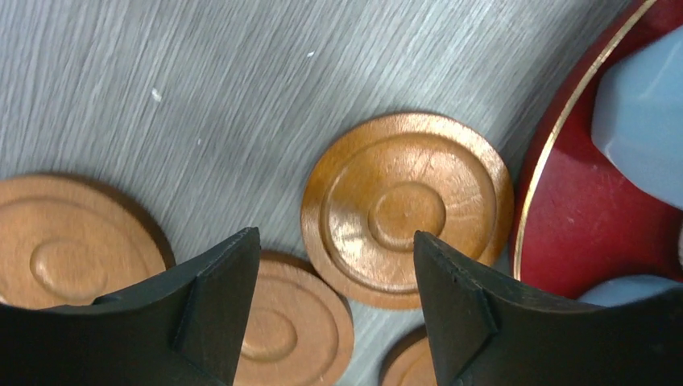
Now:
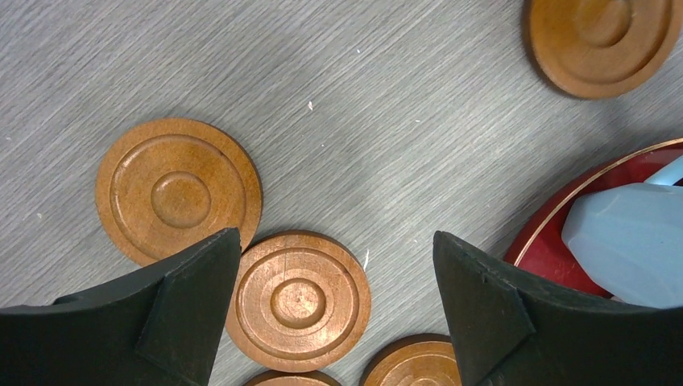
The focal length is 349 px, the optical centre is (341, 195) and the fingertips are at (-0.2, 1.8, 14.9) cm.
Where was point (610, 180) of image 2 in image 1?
[659, 22]
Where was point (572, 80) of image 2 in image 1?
out of view
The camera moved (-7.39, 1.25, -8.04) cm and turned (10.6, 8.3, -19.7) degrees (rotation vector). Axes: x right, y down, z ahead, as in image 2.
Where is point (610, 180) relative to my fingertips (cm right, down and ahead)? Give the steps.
Same point in image 1: (659, 22)
Lens distortion: small, but the shift is too small to rely on once the turn is undone
Depth by eye ≈ 25.9 cm
Right of the camera ≈ 20.3 cm
Down from the camera ≈ -1.1 cm
Offset = (right, down, depth) - fingertips = (20.3, -1.1, 25.9) - (-0.2, 1.8, 14.9) = (20.5, -2.9, 11.0) cm
Between the fingers? no
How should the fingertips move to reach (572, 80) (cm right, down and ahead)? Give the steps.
Same point in image 1: out of view, so can't triangulate
Depth by eye ≈ 24.0 cm
Right of the camera ≈ 16.1 cm
Down from the camera ≈ -8.1 cm
Offset = (right, down, depth) - fingertips = (16.1, -8.1, 24.0) - (-0.2, 1.8, 14.9) = (16.3, -9.9, 9.1) cm
Between the fingers? no
